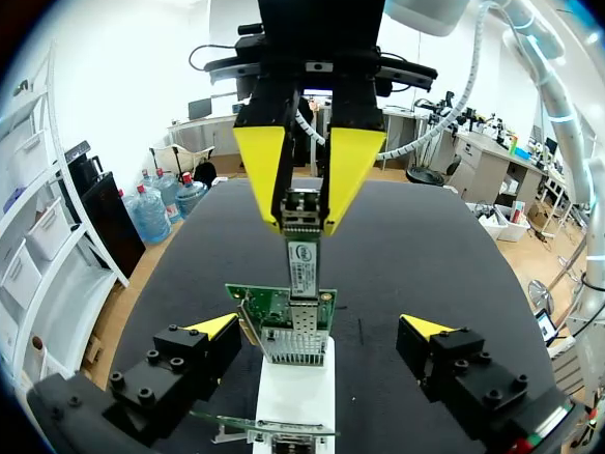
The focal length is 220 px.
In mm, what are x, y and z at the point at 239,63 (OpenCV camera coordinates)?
(-41, -102, 104)

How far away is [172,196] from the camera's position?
163.2 cm

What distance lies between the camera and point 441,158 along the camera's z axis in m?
1.814

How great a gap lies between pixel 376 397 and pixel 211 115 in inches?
106.72

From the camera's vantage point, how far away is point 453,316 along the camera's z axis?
9.25 inches

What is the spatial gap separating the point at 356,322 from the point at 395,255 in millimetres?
145

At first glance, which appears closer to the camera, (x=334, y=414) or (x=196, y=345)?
(x=196, y=345)

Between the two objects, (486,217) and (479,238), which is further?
(486,217)

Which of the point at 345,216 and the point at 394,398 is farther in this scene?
the point at 345,216

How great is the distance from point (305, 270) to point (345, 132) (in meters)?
0.071

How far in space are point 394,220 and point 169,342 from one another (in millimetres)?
426

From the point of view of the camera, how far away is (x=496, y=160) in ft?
3.949

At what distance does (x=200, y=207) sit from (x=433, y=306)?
50.9 cm

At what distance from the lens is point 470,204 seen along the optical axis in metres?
1.475

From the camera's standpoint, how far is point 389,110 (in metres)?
2.012

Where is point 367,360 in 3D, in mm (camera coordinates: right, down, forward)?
(72, 152, 208)

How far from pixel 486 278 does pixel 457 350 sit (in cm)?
35.3

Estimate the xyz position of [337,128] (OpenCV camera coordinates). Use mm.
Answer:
(16, -46, 94)

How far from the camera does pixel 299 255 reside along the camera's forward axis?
0.105 m

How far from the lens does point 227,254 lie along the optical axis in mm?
354

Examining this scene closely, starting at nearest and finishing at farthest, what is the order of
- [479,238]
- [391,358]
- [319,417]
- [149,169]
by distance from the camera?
[319,417], [391,358], [479,238], [149,169]

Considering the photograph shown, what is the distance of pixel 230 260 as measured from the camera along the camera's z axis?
34.2cm

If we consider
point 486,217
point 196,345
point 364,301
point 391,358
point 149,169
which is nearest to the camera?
point 196,345
